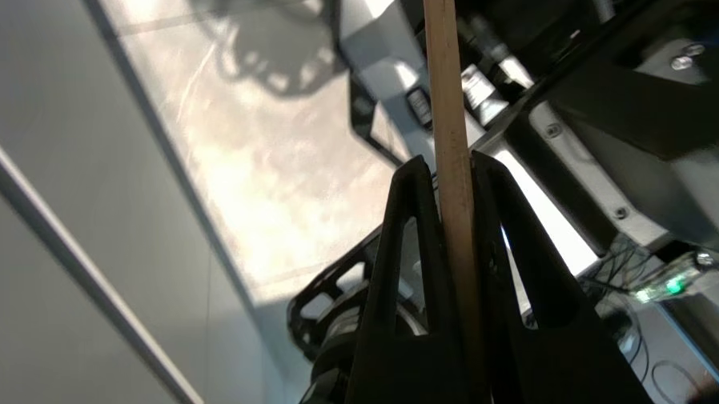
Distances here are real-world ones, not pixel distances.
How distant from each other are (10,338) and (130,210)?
0.287 meters

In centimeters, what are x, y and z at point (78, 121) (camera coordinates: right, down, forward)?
(-30.2, -8.8, 60.2)

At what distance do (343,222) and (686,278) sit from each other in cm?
78.5

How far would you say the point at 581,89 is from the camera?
1.156 ft

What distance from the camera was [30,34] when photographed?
21.72 inches

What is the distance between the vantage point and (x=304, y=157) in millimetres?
1015

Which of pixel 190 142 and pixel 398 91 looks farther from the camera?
pixel 190 142

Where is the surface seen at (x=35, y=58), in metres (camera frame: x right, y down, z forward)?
(-0.315, -0.141, 0.548)

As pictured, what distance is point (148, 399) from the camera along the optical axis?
57.5 centimetres

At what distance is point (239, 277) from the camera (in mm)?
1178

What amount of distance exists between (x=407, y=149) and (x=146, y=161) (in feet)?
1.221

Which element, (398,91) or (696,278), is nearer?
(696,278)

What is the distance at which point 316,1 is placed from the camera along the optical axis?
0.837 metres

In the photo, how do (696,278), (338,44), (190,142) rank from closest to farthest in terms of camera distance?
1. (696,278)
2. (338,44)
3. (190,142)

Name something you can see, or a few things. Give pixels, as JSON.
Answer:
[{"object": "single pale chopstick", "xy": [446, 92]}]

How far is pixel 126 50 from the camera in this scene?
32.94 inches

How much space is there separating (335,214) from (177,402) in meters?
0.549

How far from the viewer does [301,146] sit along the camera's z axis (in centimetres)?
99.8
